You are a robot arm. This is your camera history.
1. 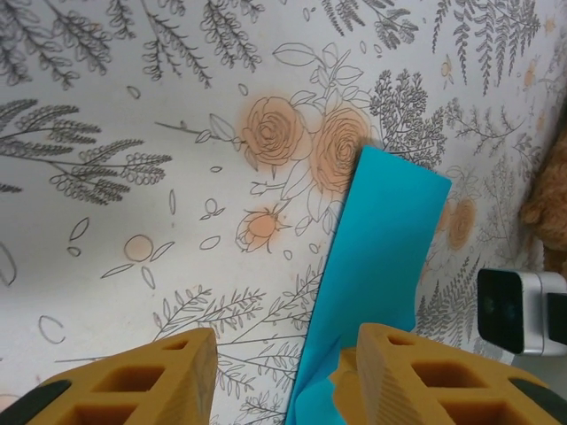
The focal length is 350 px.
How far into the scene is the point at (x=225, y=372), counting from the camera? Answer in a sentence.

The point at (x=225, y=372) lies at roughly 14.9 cm from the camera.

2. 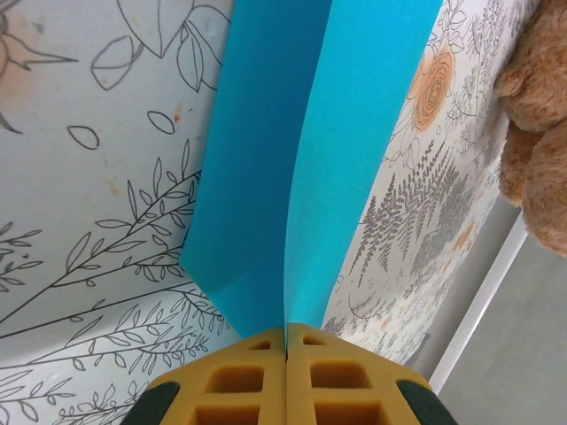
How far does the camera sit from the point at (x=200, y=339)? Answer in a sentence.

From the viewpoint of this photo, the point at (x=200, y=339) is 11.8 cm away.

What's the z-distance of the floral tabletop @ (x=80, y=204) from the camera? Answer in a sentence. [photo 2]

The floral tabletop @ (x=80, y=204) appears at a camera distance of 6.8 cm.

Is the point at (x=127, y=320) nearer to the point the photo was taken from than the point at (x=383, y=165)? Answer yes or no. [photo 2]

Yes

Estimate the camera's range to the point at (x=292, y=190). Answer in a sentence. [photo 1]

The estimated depth of the point at (x=292, y=190) from the camera is 14.9 cm.

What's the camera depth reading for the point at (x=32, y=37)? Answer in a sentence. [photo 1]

The point at (x=32, y=37) lies at roughly 8.6 cm from the camera.

